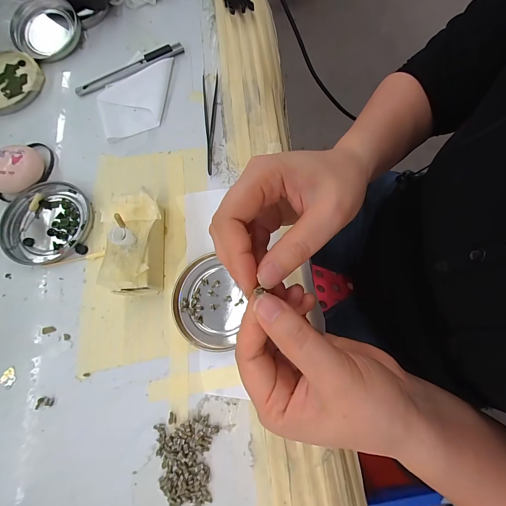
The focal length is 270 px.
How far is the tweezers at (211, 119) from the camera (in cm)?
28.7
